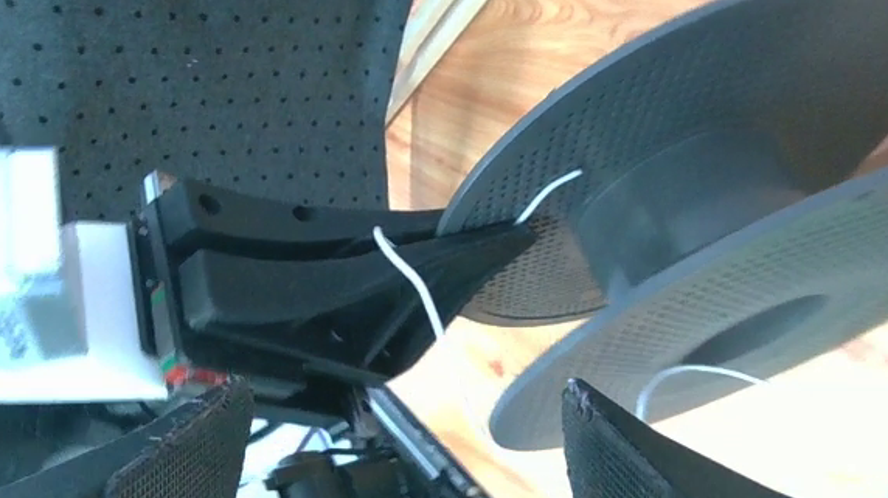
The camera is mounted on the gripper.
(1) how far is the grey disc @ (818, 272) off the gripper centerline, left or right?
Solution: The side-to-side move that centers the gripper on the grey disc @ (818, 272) is 4.5 inches to the right.
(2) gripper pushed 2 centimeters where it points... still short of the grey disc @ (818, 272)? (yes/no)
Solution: Yes
